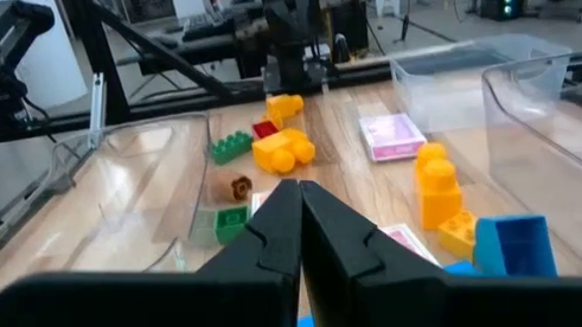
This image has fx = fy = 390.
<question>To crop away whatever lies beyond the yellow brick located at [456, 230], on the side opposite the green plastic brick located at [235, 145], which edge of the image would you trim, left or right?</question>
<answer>Right.</answer>
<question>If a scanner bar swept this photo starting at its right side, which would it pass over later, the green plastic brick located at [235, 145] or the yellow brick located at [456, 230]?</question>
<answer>The green plastic brick.</answer>
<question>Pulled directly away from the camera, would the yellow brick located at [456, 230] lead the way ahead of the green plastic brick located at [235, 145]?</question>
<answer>No.</answer>
